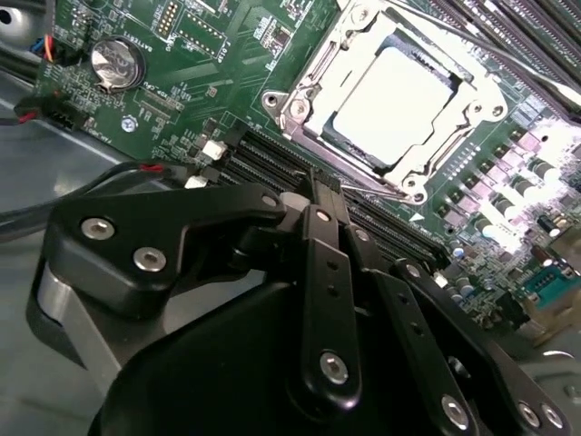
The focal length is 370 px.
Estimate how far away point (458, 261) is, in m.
0.219
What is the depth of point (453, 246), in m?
0.209
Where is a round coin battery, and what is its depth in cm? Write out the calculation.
Pixel: (119, 63)
Edges: (93, 70), (143, 55)
Apparent size = √((143 - 93)² + (70 - 55)²) = 52 px
Actual size ≈ 2.2 cm
Distance = focal length × actual size / apparent size = 370 × 2.2 / 52 = 15.7 cm
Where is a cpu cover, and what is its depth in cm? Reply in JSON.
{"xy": [454, 113], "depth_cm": 16.7}
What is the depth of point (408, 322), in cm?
8.4
